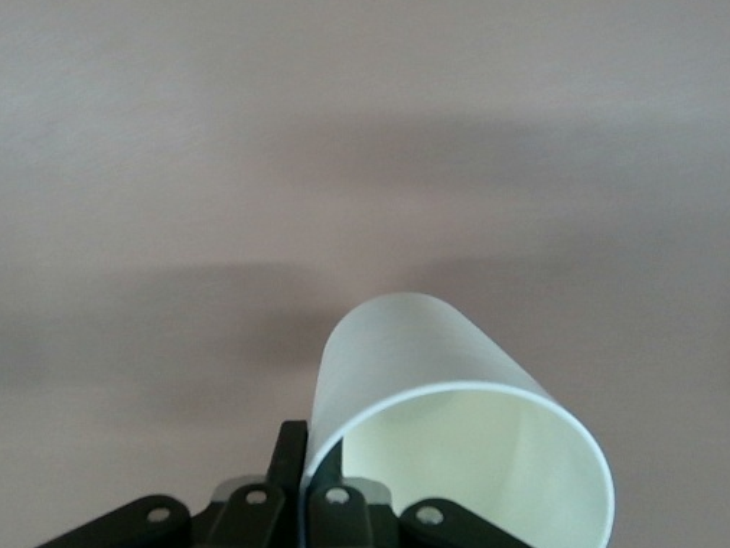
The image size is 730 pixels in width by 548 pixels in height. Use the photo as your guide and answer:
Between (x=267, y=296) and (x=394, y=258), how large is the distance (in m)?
0.064

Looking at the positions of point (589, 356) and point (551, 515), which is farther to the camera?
point (589, 356)

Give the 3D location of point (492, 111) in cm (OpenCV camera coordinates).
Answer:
(5.9, -7.6, 26.1)

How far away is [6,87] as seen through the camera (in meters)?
0.228

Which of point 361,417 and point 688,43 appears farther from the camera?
point 688,43

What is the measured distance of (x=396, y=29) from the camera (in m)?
0.246

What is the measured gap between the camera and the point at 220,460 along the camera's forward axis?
284mm

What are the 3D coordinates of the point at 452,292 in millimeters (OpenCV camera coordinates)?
(43, 9, 280)

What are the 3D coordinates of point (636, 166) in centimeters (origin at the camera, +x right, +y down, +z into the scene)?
(13.4, -5.3, 27.8)

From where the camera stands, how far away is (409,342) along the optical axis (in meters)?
0.148

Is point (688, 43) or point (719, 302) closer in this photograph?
point (688, 43)

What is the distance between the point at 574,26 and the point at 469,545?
9.34 inches

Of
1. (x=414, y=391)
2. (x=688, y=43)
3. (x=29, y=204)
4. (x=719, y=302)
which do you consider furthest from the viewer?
(x=719, y=302)

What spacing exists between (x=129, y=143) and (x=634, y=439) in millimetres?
304

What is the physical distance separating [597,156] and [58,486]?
1.027 feet

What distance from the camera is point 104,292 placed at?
10.04 inches

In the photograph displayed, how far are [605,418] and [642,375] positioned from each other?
3.1cm

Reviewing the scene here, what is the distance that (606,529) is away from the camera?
13.1 cm

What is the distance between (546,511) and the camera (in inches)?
5.88

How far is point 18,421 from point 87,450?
35 millimetres

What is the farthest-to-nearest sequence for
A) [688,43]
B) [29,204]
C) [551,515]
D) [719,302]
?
[719,302]
[688,43]
[29,204]
[551,515]

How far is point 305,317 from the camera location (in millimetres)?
272

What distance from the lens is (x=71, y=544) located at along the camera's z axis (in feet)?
0.335
